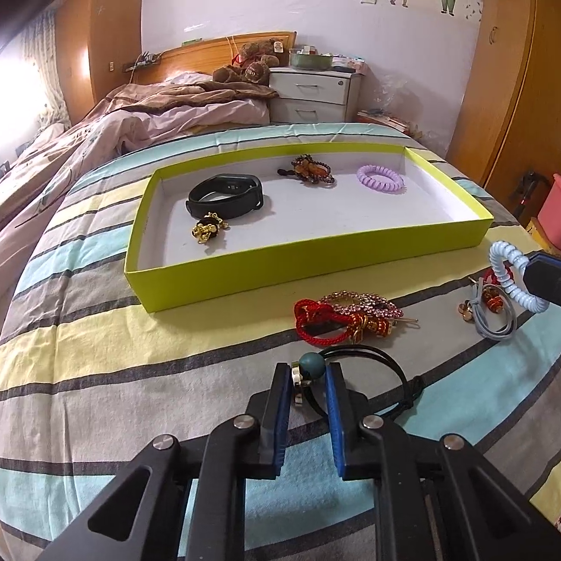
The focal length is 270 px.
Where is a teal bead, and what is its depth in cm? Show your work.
Location: (311, 365)
Opposite edges: (309, 352), (315, 379)
Apparent size = √((315 - 309)² + (379 - 352)²) = 28 px
Physical size ≈ 1.3 cm
Distance from the camera = focal length · physical size / apparent size = 270 · 1.3 / 28 = 12.5 cm
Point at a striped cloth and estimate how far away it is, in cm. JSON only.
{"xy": [93, 376], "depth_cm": 11.1}
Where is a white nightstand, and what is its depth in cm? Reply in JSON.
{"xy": [311, 96], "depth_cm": 97.4}
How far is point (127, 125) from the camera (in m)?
0.493
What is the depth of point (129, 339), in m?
0.130
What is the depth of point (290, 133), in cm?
34.5
